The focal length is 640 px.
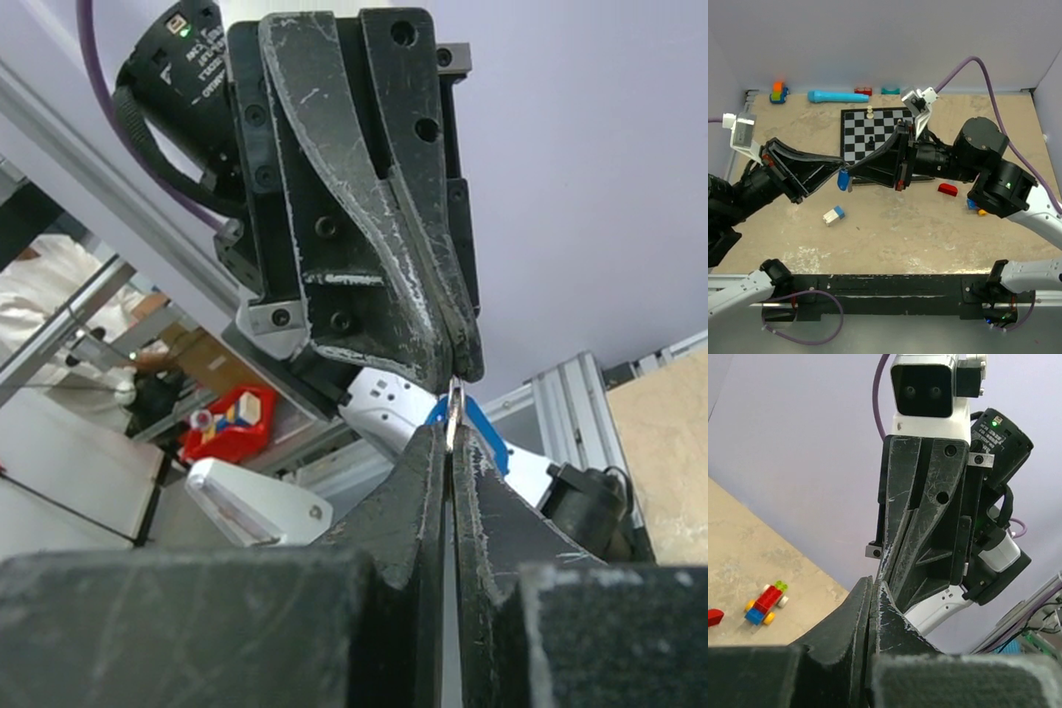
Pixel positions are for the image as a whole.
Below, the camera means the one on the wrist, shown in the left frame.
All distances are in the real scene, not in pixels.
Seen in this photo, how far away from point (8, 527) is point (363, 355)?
275.0 cm

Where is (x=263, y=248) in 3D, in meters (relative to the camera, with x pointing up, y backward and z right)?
(0.035, -0.218, -0.029)

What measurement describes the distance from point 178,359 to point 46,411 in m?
1.920

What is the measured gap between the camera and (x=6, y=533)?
2.539 metres

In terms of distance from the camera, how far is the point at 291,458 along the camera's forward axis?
3.758 ft

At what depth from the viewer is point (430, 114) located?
0.614ft

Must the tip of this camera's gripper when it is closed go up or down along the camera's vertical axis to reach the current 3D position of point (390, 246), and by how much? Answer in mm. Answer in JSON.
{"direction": "up", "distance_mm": 55}

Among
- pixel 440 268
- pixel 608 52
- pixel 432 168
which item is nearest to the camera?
pixel 440 268

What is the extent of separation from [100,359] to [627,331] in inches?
33.93

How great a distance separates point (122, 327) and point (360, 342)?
1.050m

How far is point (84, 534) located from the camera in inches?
109.48

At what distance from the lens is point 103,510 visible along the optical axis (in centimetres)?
290.9

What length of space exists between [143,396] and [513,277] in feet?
3.915

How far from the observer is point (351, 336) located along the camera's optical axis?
0.669ft

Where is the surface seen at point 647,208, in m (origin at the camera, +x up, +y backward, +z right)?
(0.161, -0.666, 0.322)

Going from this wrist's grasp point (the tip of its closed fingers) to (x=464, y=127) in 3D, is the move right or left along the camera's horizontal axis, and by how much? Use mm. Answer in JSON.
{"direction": "right", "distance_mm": 91}

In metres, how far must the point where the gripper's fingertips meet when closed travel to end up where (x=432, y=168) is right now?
0.085

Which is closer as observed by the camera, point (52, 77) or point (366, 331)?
point (366, 331)

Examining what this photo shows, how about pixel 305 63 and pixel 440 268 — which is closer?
pixel 440 268

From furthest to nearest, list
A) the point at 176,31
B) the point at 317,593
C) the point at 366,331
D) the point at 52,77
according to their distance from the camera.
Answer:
the point at 52,77 → the point at 176,31 → the point at 366,331 → the point at 317,593

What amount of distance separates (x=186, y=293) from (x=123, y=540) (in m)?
2.444

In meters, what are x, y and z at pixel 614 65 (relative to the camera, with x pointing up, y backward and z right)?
(0.278, -0.585, 0.250)

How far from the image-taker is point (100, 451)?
10.031ft

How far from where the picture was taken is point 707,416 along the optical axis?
2.073 feet

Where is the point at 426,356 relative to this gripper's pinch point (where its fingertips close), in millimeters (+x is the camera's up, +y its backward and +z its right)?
(28, 0, -5)

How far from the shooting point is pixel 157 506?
314.4 cm

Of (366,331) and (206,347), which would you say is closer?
(366,331)
